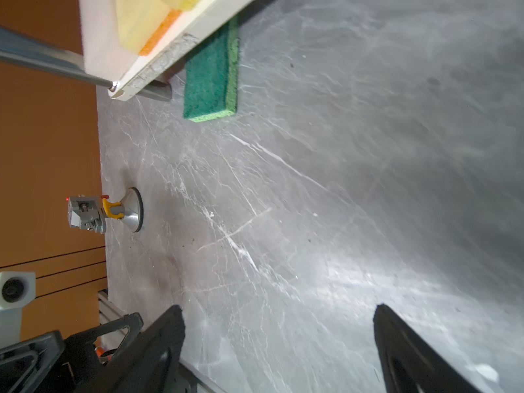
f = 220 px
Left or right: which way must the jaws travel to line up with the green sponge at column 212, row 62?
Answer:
Left.
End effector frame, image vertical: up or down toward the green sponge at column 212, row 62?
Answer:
Up.
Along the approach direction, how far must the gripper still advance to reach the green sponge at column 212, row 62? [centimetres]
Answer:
18.9 cm.
